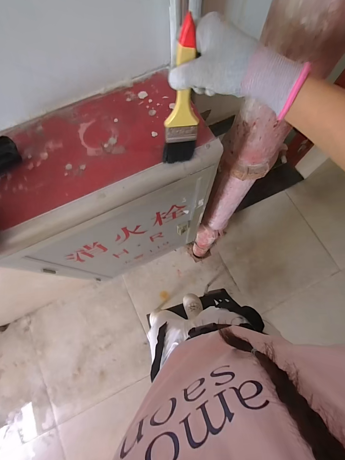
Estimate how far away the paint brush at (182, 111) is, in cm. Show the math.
Edges: (187, 12), (179, 162)
True size across the line of sight ≈ 19.6 cm
Size in the image = sqrt((187 - 179)^2 + (162 - 12)^2) = 150 px
Focal length ≈ 210 px
Distance from the camera = focal length * true size / size in the image = 210 * 19.6 / 150 = 27.4 cm
